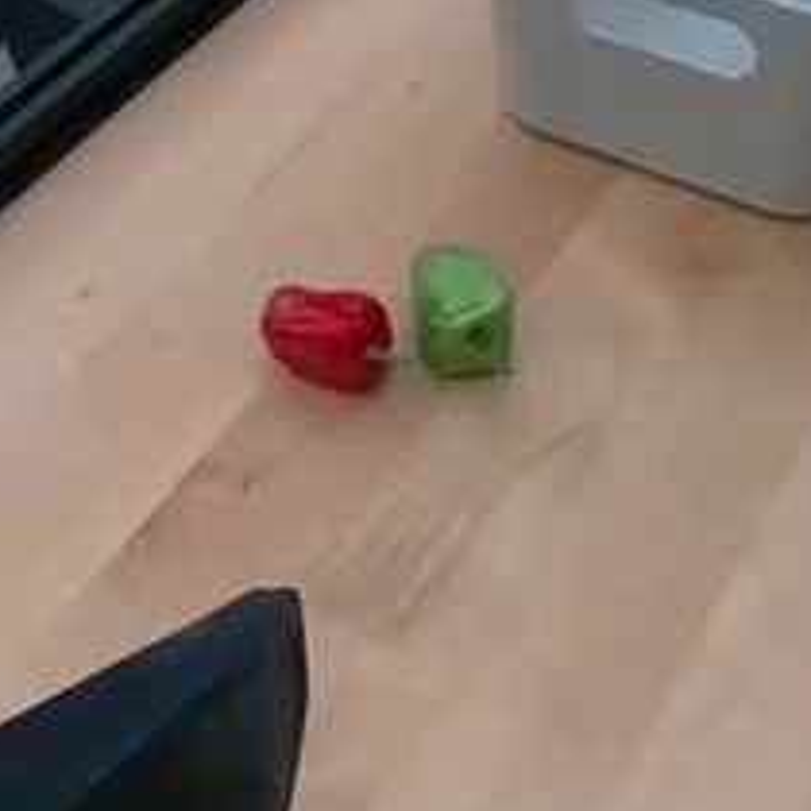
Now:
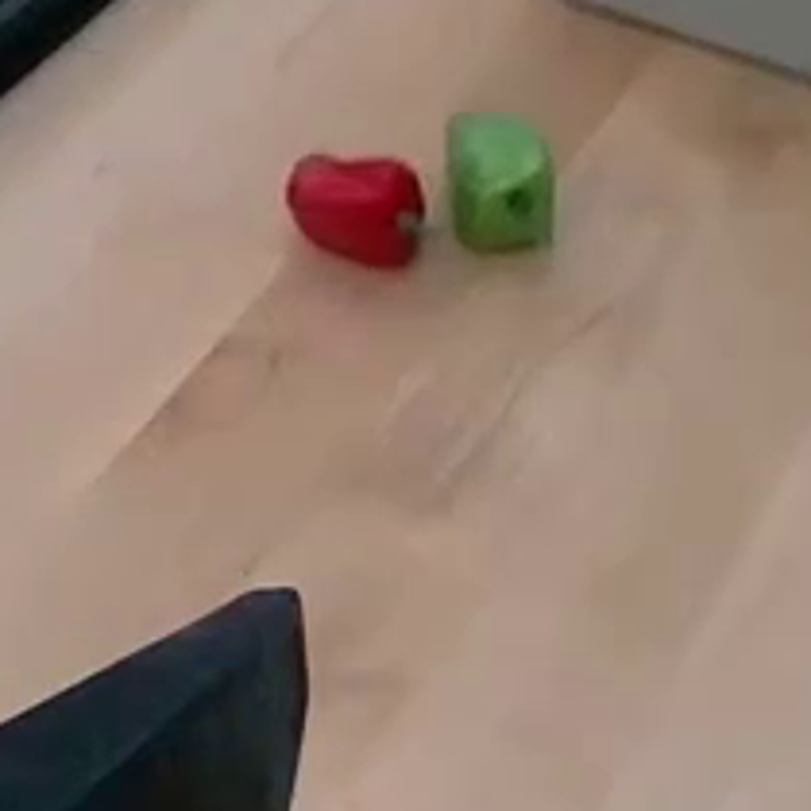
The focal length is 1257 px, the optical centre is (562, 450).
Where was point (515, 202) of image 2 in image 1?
[476, 337]
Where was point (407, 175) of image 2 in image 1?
[375, 308]
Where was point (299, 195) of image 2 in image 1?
[272, 325]
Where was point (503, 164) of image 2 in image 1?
[466, 300]
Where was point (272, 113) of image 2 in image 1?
[250, 238]
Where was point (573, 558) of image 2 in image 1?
[527, 677]
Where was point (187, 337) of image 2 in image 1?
[164, 459]
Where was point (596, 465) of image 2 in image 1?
[550, 587]
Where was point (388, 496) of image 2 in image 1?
[353, 616]
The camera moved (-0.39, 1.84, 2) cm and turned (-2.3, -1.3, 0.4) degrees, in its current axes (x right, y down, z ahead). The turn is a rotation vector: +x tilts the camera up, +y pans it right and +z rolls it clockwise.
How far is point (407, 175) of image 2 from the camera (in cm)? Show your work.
Match in image 1: (375, 308)
Lens distortion: small
With the camera's turn undone = (375, 308) rotated by (2.3, 1.3, -0.4) degrees = (402, 258)
Parallax in y = 258 − 175 = 83 px
Pixels from centre = 258 − 450 = -192 px
Depth = (focal length × move down − pixels from centre × move ahead) ÷ parallax = (1257 × 1.84 − (-192) × 2) ÷ 83 = (2312.88 − (-384)) ÷ 83 = 2696.88 ÷ 83 = 32.5 cm
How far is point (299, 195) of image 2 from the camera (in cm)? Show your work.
Match in image 1: (272, 325)
Lens distortion: small
With the camera's turn undone = (272, 325) rotated by (2.3, 1.3, -0.4) degrees = (300, 276)
Parallax in y = 276 − 195 = 81 px
Pixels from centre = 276 − 450 = -174 px
Depth = (focal length × move down − pixels from centre × move ahead) ÷ parallax = (1257 × 1.84 − (-174) × 2) ÷ 81 = (2312.88 − (-348)) ÷ 81 = 2660.88 ÷ 81 = 32.9 cm
